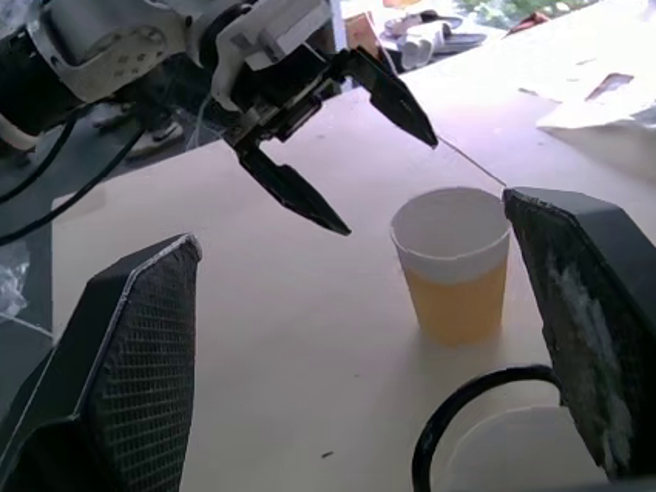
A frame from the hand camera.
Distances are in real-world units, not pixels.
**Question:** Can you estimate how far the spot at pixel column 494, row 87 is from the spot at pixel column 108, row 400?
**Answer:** 69.4 cm

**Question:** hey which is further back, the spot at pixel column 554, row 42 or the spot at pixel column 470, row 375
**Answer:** the spot at pixel column 554, row 42

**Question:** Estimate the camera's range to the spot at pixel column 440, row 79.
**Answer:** 73.0 cm

